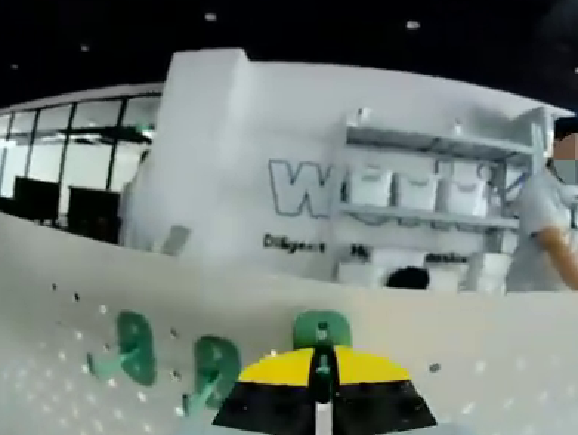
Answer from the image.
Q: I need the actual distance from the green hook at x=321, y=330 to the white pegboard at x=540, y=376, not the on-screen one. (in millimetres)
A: approx. 129 millimetres
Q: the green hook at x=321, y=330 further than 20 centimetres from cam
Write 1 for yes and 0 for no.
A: 0
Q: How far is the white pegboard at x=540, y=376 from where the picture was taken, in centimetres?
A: approx. 11.4 centimetres
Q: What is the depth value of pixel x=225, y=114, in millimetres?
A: approx. 2492 millimetres
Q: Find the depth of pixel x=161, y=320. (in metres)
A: approx. 0.150 metres
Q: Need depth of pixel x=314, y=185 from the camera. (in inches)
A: approx. 103.1 inches
